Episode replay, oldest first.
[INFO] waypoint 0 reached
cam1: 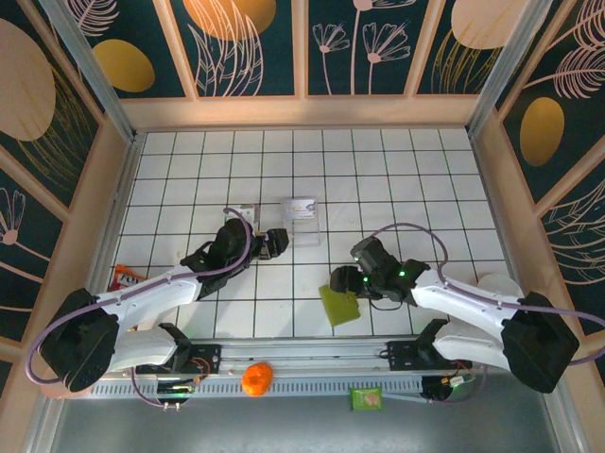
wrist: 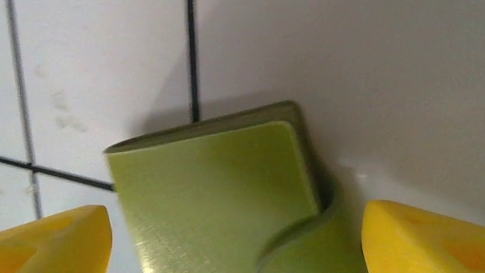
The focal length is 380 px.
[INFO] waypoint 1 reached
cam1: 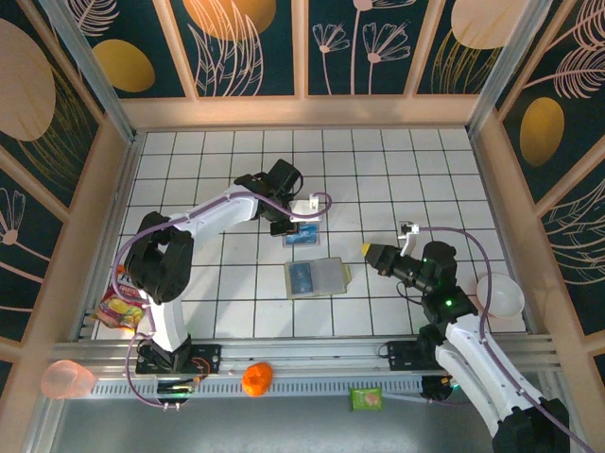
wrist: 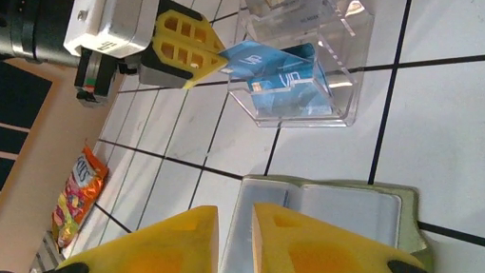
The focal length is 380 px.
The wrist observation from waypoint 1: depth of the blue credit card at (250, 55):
28.1 centimeters
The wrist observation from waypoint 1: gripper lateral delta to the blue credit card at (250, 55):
1.6 centimeters right
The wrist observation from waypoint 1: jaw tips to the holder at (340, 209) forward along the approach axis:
10.7 centimeters
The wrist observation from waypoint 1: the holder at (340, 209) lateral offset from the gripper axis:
6.9 centimeters right
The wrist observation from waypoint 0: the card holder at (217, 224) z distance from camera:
11.5 centimeters
